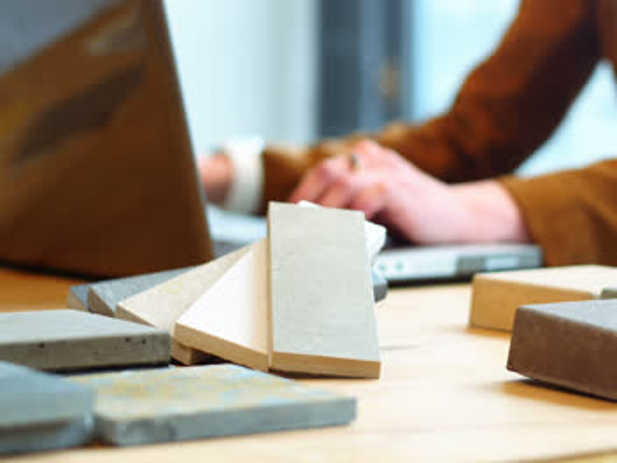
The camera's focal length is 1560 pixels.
The estimated width of the pale material swatch at (321, 293) is 45 millimetres.
Taking its longest dimension, the speckled stone tile at (205, 404) measures about 105 millimetres.
The distance between the lens and the speckled stone tile at (205, 404) is 574 millimetres.
The camera sees the pale material swatch at (321, 293) at a depth of 683 millimetres.
